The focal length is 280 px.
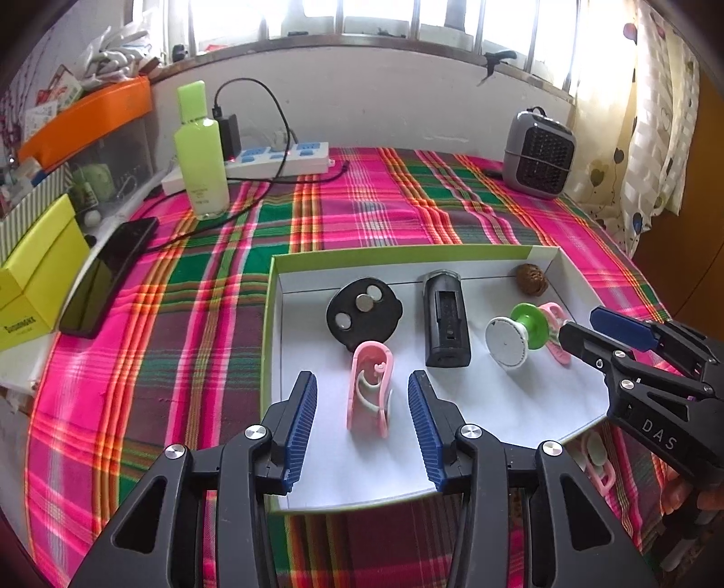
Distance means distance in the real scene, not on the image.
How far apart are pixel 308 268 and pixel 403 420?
0.112m

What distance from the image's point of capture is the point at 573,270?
7.36 inches

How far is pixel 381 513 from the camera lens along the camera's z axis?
109mm

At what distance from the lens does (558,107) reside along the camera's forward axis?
0.415 meters

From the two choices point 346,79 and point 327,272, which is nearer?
point 327,272

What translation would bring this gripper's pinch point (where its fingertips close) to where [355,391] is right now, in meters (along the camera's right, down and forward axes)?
(-0.003, 0.008, 0.006)

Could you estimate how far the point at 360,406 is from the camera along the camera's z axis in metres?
0.144

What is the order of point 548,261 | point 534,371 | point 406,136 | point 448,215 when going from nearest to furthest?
point 534,371 < point 548,261 < point 448,215 < point 406,136

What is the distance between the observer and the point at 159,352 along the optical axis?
0.521ft

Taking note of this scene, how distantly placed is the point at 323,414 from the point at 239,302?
0.103m

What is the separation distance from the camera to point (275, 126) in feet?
1.402

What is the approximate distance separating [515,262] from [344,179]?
0.232 m

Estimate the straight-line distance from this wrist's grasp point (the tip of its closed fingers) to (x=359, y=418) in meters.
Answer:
0.026

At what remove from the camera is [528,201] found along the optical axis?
341mm

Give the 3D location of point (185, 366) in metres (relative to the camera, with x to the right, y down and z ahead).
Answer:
(-0.115, 0.039, 0.153)

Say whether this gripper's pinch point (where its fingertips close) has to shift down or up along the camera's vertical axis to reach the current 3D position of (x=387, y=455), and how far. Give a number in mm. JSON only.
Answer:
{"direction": "down", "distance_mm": 41}

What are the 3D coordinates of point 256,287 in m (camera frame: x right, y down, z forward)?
(-0.079, -0.015, 0.198)

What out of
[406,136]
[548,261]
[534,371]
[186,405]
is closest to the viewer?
[186,405]

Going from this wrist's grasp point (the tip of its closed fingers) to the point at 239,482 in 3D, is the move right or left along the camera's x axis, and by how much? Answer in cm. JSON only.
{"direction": "left", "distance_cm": 3.0}

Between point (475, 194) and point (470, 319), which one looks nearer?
point (470, 319)

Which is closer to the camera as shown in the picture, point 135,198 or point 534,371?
point 534,371

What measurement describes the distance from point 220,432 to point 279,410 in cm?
7.2

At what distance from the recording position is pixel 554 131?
0.269 meters

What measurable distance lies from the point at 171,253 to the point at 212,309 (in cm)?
10.2

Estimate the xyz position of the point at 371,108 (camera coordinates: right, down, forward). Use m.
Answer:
(0.019, -0.378, 0.431)

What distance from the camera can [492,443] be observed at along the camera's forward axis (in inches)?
2.73

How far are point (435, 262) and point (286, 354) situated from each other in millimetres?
120
